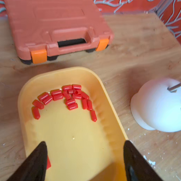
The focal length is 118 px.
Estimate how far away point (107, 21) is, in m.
0.486
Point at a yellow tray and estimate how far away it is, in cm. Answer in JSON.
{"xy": [20, 104], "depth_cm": 19.8}
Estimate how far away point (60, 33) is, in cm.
30.3
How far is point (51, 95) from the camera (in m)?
0.278
